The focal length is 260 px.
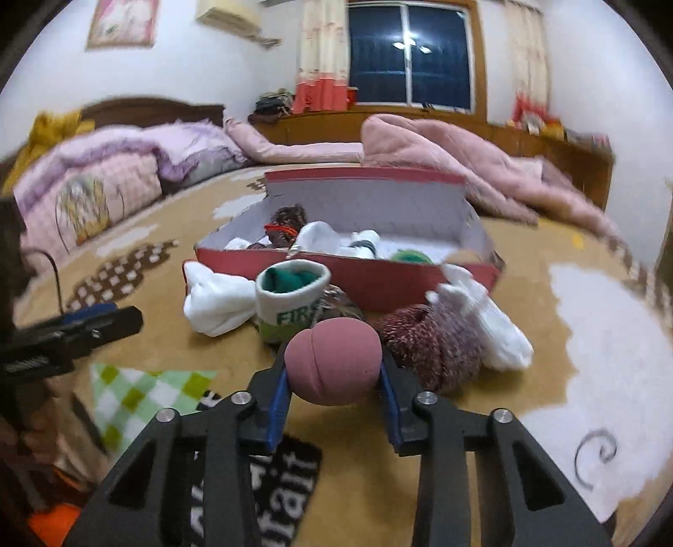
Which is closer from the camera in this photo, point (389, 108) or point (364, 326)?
point (364, 326)

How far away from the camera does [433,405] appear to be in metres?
0.071

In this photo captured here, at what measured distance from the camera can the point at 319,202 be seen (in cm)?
34.3

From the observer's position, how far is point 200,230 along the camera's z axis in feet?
1.446

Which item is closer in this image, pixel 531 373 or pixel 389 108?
pixel 531 373

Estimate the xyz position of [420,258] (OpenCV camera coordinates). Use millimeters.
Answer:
(69, -20, 208)

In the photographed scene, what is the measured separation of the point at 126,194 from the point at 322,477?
0.929 m

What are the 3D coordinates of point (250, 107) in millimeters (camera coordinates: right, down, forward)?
(-890, -1798, 2099)

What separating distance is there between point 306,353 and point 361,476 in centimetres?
7.4

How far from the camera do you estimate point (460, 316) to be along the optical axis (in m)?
0.133

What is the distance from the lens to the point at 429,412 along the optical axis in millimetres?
69

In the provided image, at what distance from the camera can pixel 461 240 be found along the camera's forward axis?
301mm

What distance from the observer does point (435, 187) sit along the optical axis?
28.6 cm

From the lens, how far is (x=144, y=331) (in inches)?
7.76

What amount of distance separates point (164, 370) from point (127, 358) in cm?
5.2

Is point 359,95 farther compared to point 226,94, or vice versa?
point 359,95

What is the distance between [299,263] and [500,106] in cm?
285.7
